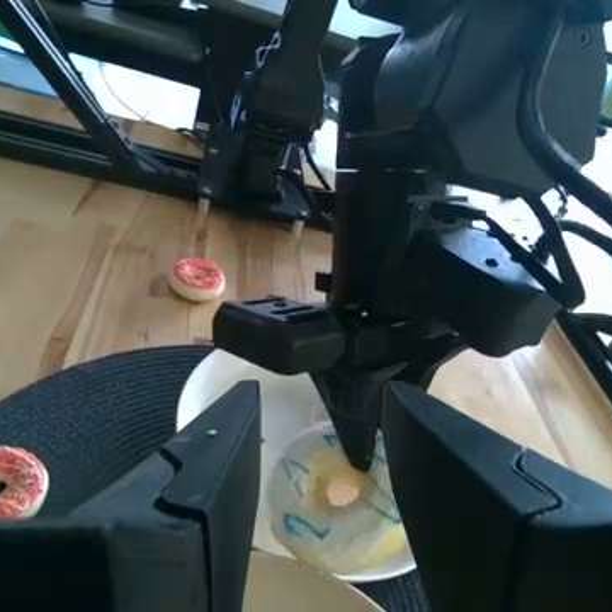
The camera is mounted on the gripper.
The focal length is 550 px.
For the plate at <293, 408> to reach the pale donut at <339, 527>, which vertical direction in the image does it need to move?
Down
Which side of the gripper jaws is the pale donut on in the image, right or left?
Right
